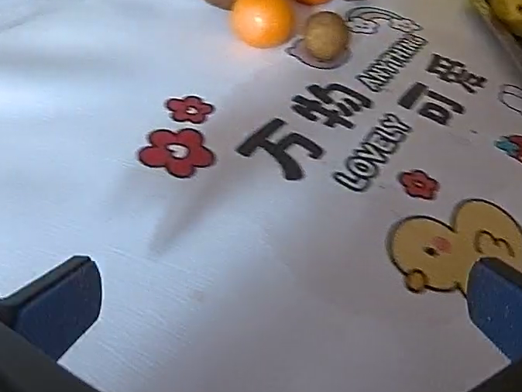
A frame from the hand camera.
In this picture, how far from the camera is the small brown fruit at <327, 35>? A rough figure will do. Around 31 cm.
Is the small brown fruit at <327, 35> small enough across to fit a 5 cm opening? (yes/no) Yes.
